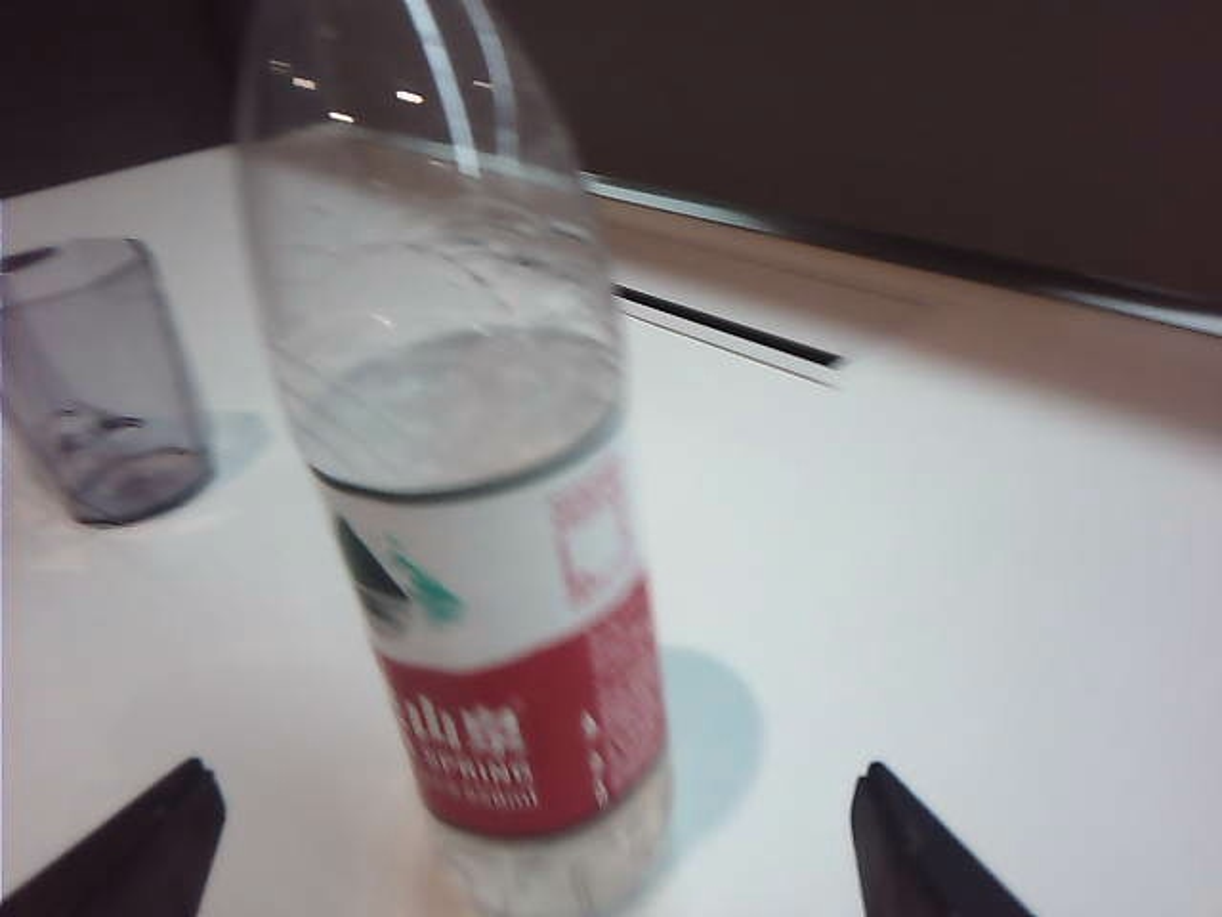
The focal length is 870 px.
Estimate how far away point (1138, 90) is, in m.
0.391
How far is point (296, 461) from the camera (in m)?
0.413
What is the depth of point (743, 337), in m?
0.479
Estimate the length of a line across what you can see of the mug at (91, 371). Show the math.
True span ≈ 12.6 cm
Edge pixels: (52, 246), (139, 521)
Span in pixels = √((139 − 52)² + (521 − 246)²) = 288 px
